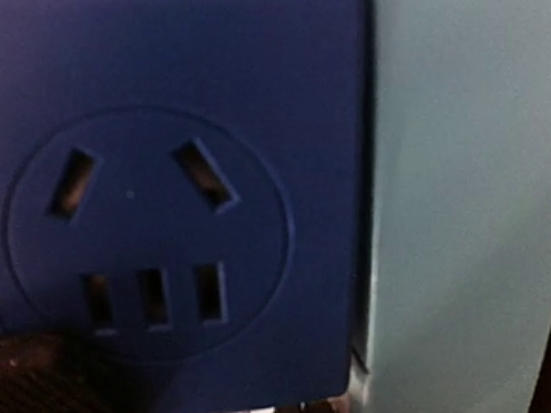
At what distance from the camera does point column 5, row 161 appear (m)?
about 0.05 meters

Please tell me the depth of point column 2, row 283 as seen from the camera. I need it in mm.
about 52 millimeters

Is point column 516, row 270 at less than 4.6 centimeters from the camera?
no

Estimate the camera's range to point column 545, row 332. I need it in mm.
about 71 millimeters

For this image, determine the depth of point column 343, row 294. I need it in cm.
about 6 centimeters

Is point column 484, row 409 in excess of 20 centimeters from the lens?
no

